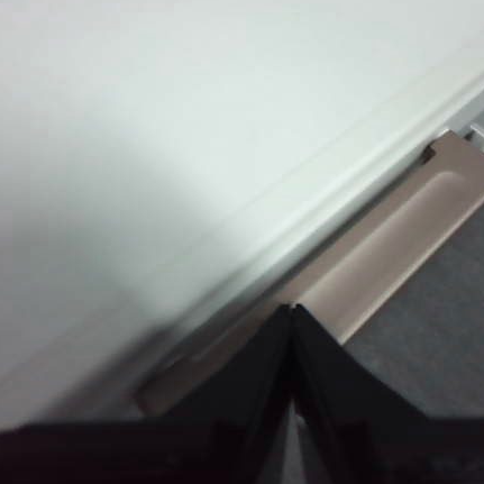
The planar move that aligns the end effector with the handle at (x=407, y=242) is 3 centimeters to the right and 1 centimeter up.
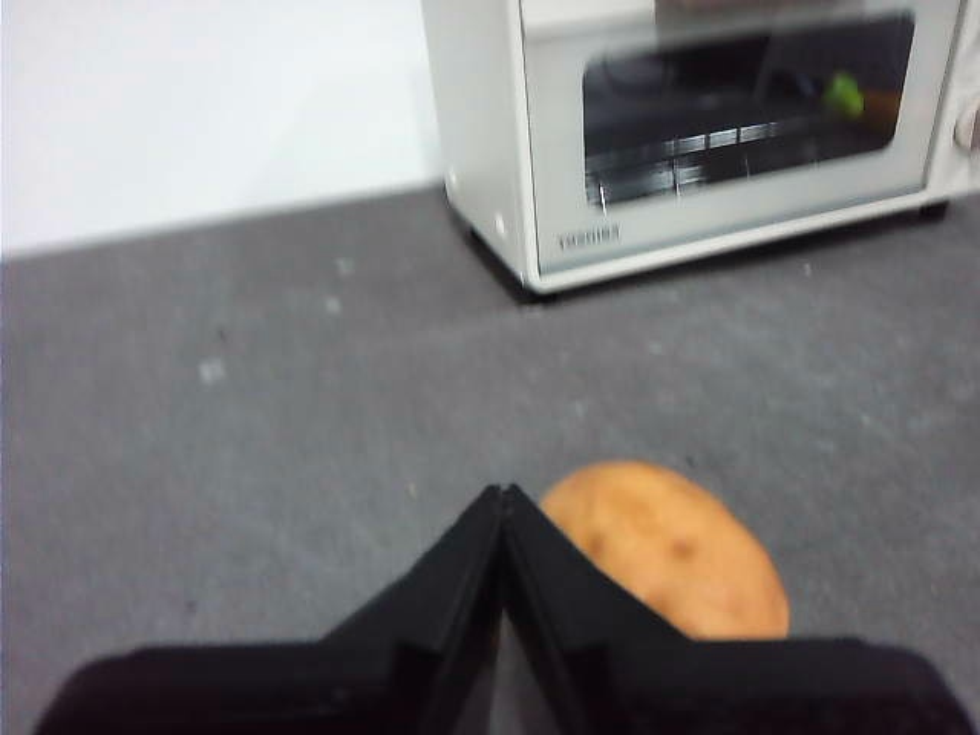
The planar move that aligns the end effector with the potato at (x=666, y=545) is 5 centimeters to the right and 5 centimeters down.
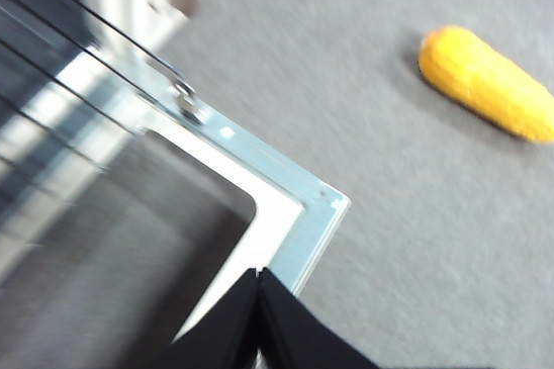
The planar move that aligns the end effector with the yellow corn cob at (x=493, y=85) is 18 centimeters to the right and 2 centimeters up.
